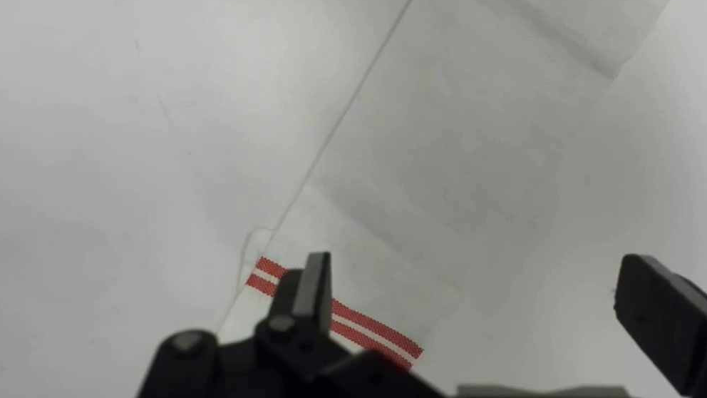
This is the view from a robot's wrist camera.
Estimate the camera's range to the towel near (x=452, y=144).
Answer: 359 mm.
What depth would a depth sensor at the camera report for pixel (x=282, y=140)?
Answer: 362 mm.
So is pixel (x=157, y=225) further from the camera than 500 mm, would you say?
Answer: No.
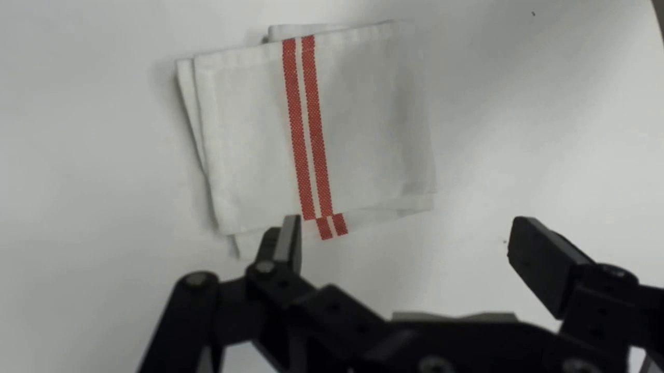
Estimate the camera's range to the towel near (x=353, y=129).
Answer: 291 mm.
What depth would a depth sensor at the camera report for pixel (x=495, y=24)?
Answer: 359 mm.
So is pixel (x=629, y=300) further from the camera than 200 mm, would you say?
Answer: No.
